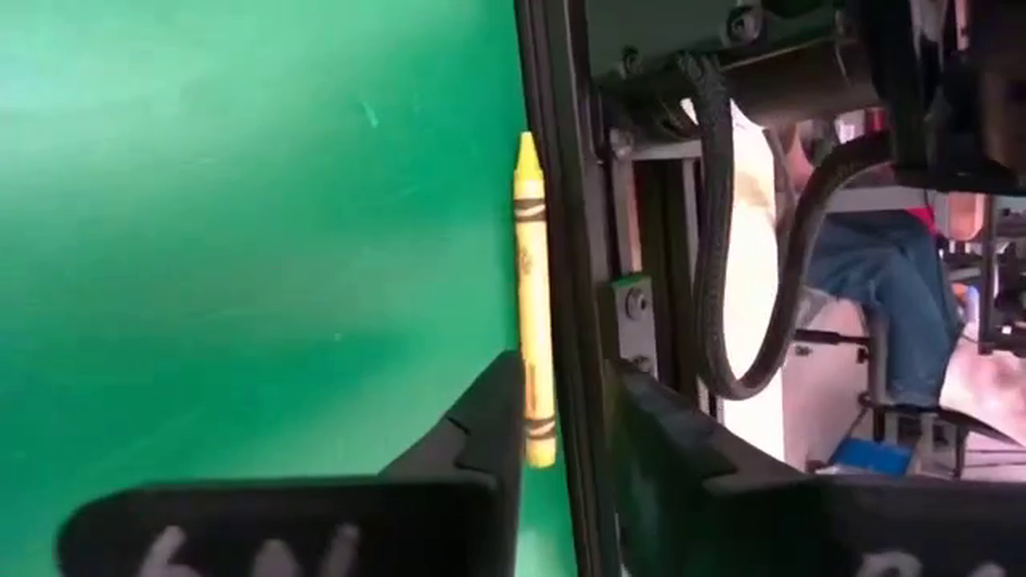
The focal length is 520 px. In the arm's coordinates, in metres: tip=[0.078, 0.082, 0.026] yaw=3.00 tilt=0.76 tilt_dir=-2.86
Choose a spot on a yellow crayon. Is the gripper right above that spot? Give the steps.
Yellow crayon: pixel (533, 305)
Spot straight below the gripper: (454, 350)
Error right in the image ≈ 0.025 m
Error up in the image ≈ 0.012 m
Image right, in the arm's axes = (cos(yaw), sin(yaw)) = (cos(3.00), sin(3.00)) = (-0.990, 0.141)
Image up, in the arm's axes = (-sin(yaw), cos(yaw)) = (-0.141, -0.990)
Move = error right · image right + error up · image up = 0.025 · (-0.990, 0.141) + 0.012 · (-0.141, -0.990) = (-0.026, -0.008) m
Target = tip + move = (0.078, 0.082) + (-0.026, -0.008) = (0.052, 0.074) m
Length of the move = √((-0.026)² + (-0.008)²) = 0.027 m
Lined up (within 0.02 m)? 0.027 ≥ 0.02, so no
